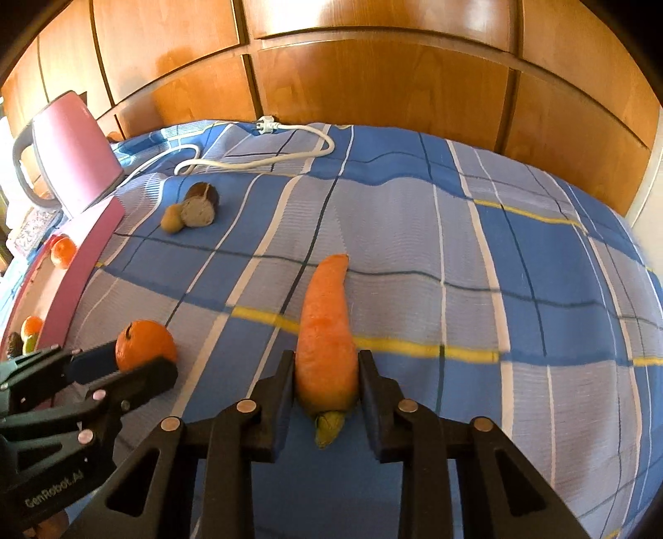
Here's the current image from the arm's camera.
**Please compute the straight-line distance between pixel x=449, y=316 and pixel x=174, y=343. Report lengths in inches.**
Around 6.3 inches.

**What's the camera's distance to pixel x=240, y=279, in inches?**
Around 6.6 inches.

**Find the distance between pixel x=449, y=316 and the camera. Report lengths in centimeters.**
Around 13.3 centimeters.

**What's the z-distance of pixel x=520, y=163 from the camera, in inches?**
Around 9.9 inches.

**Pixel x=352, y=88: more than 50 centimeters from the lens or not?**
No.

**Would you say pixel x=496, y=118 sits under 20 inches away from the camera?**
Yes.

